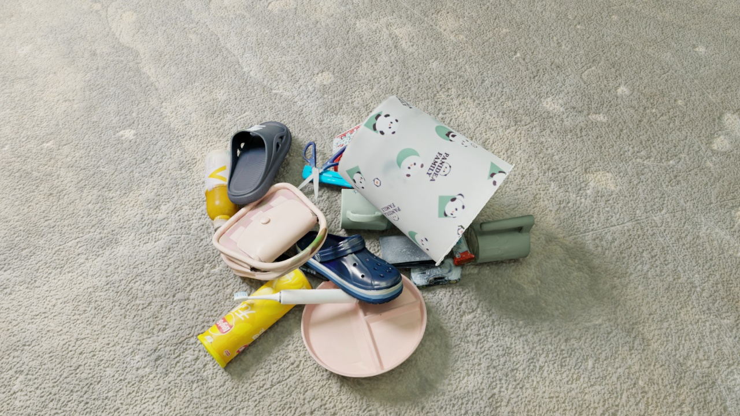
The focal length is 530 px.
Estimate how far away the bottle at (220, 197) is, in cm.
110.6
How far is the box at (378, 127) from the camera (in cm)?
114.8
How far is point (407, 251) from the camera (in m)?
1.049
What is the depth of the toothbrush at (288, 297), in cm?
94.7
